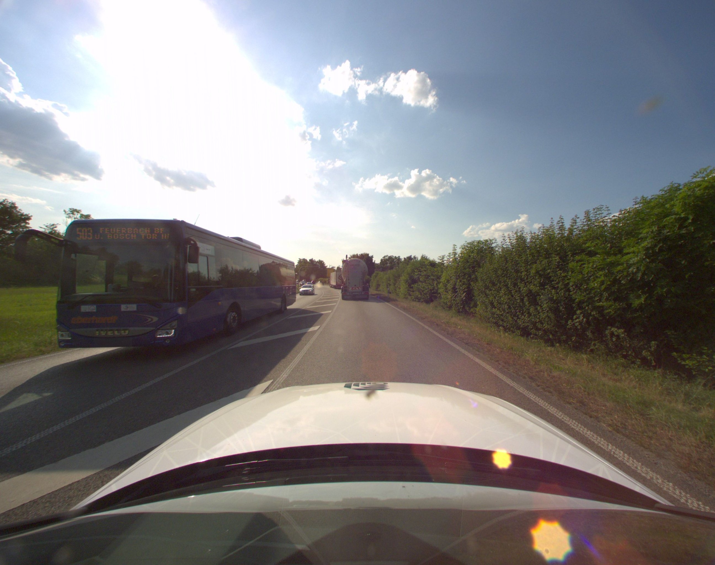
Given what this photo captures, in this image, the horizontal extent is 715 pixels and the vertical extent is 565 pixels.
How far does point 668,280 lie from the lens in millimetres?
4576

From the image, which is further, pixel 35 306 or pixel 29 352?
pixel 35 306

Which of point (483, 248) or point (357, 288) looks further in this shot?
point (357, 288)

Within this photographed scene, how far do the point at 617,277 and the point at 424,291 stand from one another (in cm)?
1476

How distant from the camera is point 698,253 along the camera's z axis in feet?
13.6

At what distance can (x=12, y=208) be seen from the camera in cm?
4043

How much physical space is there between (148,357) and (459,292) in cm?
1214

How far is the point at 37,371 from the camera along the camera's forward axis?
4852 millimetres

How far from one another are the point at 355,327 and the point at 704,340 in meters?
7.59

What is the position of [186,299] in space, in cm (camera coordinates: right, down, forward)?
(-421, 43, 640)

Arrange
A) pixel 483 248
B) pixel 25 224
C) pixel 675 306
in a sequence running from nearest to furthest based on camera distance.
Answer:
pixel 675 306, pixel 483 248, pixel 25 224

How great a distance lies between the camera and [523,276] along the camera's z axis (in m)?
7.78

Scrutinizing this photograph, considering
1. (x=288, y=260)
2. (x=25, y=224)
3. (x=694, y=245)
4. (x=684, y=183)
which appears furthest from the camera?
(x=25, y=224)

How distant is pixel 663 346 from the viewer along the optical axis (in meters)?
4.70

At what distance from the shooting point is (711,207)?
4.35 meters

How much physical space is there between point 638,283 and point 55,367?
1060 cm

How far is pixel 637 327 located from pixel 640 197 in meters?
3.26

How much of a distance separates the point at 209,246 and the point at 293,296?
9651 mm

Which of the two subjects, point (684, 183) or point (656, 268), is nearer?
point (656, 268)

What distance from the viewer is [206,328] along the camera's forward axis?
656cm

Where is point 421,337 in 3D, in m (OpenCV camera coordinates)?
(1.65, 1.55, 7.43)

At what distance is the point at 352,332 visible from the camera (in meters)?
8.23

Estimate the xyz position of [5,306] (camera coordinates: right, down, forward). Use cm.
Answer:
(-2354, 169, 1763)
